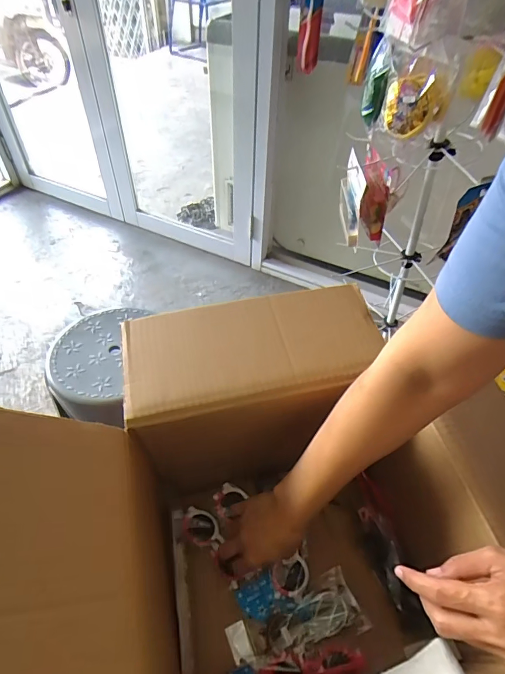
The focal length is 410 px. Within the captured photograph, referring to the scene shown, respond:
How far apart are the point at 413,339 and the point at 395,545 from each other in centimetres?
35.2

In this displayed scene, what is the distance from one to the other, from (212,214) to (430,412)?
6.416 ft

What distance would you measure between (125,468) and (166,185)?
224.8cm

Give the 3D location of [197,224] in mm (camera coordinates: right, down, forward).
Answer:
(-285, -588, 2125)

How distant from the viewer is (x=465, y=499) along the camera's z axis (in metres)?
0.406

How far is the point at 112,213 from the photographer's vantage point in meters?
2.159

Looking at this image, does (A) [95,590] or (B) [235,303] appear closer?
(A) [95,590]

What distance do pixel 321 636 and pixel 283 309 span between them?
0.408m

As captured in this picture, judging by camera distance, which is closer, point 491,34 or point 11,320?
point 491,34

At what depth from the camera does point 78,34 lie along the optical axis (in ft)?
4.752

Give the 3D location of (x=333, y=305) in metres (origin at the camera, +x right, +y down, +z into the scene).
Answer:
(0.105, -0.041, 0.532)

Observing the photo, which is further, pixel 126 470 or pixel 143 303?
pixel 143 303

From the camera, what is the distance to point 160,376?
46.3 cm

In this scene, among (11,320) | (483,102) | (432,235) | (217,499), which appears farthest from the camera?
(432,235)

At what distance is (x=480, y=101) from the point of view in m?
0.784

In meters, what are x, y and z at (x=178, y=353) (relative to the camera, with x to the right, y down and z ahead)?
(-0.087, 0.020, 0.481)

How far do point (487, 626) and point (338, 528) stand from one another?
327 millimetres

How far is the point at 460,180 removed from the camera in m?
1.660

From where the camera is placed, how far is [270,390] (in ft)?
1.503

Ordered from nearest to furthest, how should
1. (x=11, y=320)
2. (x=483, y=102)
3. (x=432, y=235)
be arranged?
(x=483, y=102)
(x=11, y=320)
(x=432, y=235)

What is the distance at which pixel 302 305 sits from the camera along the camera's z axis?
0.533 meters

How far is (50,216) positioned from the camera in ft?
6.981

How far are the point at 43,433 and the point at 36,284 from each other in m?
1.595
